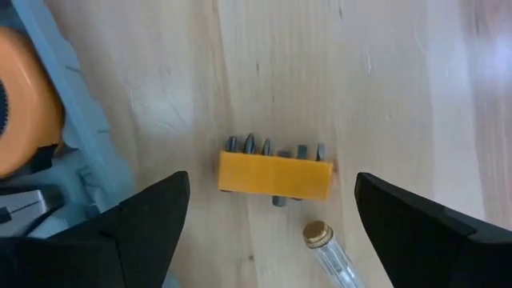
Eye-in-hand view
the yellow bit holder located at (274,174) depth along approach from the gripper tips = 5 mm
